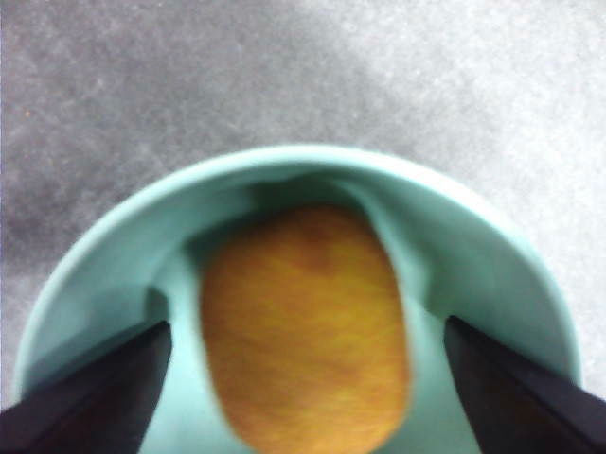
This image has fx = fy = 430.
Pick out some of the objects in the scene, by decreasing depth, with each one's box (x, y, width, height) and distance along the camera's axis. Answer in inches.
teal bowl: [14, 145, 566, 309]; 4.1 in
orange-brown food piece: [201, 205, 210, 249]; 3.9 in

